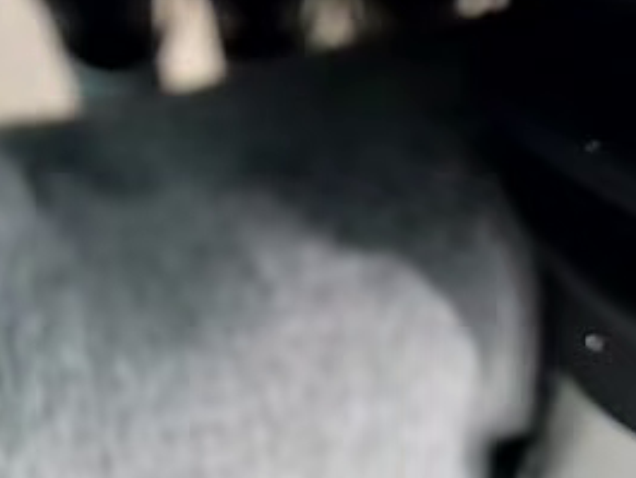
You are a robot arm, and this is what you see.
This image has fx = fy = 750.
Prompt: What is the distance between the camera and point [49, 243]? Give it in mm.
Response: 64 millimetres

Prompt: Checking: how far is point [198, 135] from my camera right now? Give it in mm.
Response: 73 millimetres

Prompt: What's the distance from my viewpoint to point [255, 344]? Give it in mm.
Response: 66 millimetres

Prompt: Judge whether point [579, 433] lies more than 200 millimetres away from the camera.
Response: no

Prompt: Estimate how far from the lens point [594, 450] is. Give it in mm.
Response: 71 millimetres

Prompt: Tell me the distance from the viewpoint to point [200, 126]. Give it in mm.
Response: 74 millimetres

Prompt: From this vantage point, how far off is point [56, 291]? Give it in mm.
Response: 63 millimetres

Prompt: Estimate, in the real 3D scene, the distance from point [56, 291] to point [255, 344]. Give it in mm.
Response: 17 millimetres

